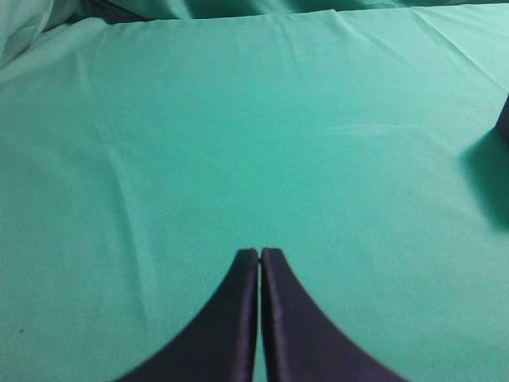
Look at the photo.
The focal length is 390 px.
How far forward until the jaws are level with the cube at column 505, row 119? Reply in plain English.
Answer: Close to 26.2cm.
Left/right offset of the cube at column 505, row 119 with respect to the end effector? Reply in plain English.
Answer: Roughly 22.9cm to the right.
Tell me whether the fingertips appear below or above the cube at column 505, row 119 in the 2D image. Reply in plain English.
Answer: In the 2D image, the fingertips are below the cube at column 505, row 119.
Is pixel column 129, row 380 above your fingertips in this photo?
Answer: No.
